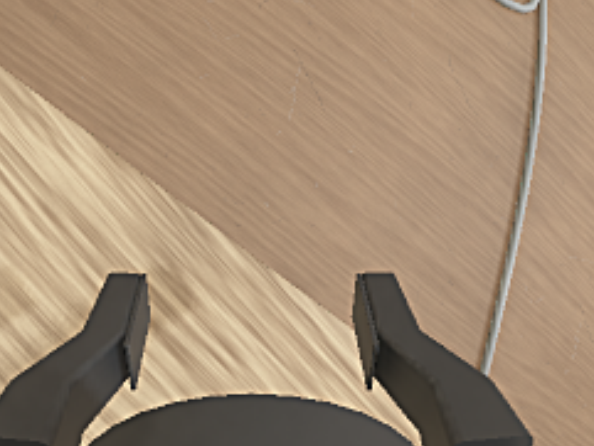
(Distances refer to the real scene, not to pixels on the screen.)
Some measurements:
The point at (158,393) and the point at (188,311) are 3 centimetres apart.
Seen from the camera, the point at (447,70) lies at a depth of 24 centimetres.
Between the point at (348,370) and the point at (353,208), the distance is 6 centimetres.
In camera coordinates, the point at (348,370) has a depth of 22 centimetres.
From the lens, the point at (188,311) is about 21 centimetres away.
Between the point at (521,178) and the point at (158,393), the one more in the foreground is the point at (158,393).
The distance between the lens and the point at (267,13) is 21 centimetres.
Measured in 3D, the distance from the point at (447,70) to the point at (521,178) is 5 centimetres.
